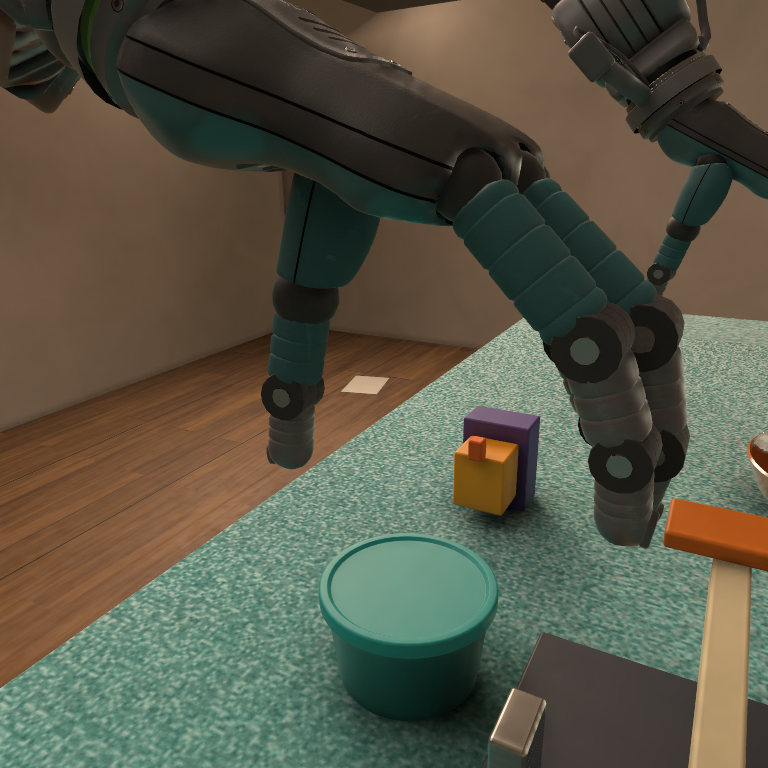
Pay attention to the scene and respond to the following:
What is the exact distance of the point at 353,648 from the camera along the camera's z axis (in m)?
0.34

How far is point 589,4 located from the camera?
43.4cm

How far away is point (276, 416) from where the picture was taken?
22.1 cm

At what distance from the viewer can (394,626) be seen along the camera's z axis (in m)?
0.34

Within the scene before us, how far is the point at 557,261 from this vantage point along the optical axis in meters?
0.14

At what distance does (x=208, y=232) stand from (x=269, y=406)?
3566mm

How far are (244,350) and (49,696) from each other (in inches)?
137.80

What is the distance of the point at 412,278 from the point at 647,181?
1377 mm

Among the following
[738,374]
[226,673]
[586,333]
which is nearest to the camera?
[586,333]

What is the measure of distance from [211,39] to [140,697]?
1.183 ft

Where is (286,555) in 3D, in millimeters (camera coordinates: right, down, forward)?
(-78, 136, 506)

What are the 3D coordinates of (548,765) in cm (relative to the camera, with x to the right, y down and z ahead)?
(7.7, 17.9, 29.9)

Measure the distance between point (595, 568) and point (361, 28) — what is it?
3.70 metres

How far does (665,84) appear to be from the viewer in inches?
16.80

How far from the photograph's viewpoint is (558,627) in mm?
423

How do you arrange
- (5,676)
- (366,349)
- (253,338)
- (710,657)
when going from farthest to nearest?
(253,338) > (366,349) > (5,676) > (710,657)

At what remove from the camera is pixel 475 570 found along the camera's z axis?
0.38 m

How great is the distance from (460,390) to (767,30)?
110.21 inches

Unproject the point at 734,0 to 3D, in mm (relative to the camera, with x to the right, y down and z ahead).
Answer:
(1491, -1632, 2703)

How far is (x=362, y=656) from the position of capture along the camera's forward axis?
1.118ft

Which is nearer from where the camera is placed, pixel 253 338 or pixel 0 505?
pixel 0 505

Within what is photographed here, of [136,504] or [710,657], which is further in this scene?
[136,504]

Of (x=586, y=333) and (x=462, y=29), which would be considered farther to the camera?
(x=462, y=29)
